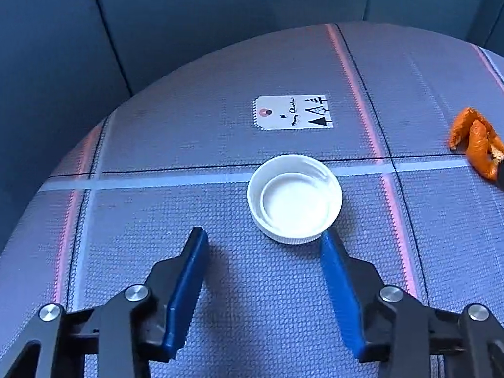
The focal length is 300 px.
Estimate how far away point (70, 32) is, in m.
0.172
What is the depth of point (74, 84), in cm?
20.1
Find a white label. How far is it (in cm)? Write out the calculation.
Location: (299, 110)
Opposite edges: (254, 113), (330, 111)
Size in the image = sqrt((330 - 254)**2 + (113 - 111)**2) = 76 px
True size ~ 4.5 cm
Depth = focal length * true size / size in the image = 300 * 4.5 / 76 = 17.8 cm
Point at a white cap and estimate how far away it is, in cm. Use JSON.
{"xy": [293, 194], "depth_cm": 14.0}
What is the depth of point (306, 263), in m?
0.125
